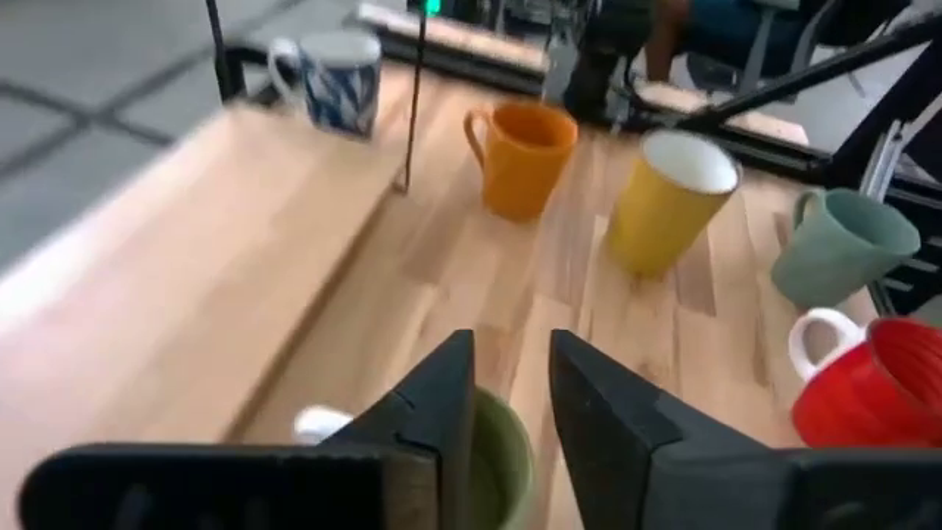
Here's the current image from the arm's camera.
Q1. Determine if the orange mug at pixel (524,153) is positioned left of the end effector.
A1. nope

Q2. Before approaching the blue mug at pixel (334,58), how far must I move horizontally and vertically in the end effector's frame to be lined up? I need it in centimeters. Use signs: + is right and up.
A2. [-14.8, 9.1]

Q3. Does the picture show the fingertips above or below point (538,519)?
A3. above

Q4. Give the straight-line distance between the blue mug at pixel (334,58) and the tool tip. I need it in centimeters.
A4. 44.5

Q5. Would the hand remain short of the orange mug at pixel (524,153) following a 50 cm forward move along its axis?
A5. nope

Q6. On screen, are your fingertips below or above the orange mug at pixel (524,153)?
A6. below

